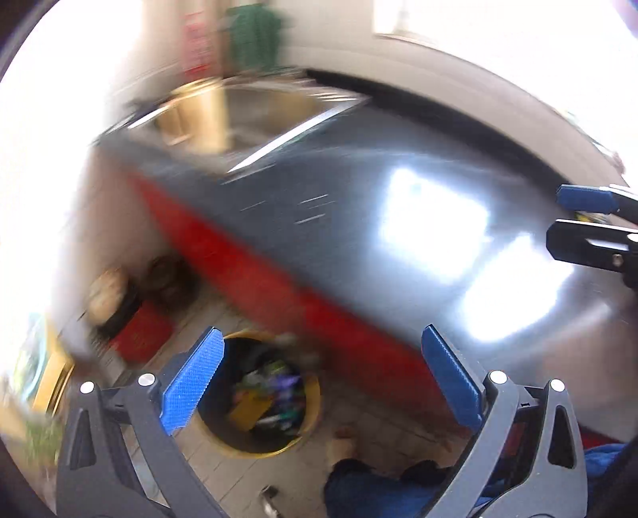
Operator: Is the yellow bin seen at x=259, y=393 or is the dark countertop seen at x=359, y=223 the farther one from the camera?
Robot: yellow bin
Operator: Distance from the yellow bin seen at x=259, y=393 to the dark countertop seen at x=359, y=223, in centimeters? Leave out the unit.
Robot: 50.7
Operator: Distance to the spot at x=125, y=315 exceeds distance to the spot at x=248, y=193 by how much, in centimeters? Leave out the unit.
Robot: 36.8
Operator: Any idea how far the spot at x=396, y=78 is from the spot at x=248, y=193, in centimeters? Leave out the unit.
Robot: 47.9
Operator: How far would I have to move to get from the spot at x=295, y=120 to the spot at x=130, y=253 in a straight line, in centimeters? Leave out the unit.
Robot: 84.9
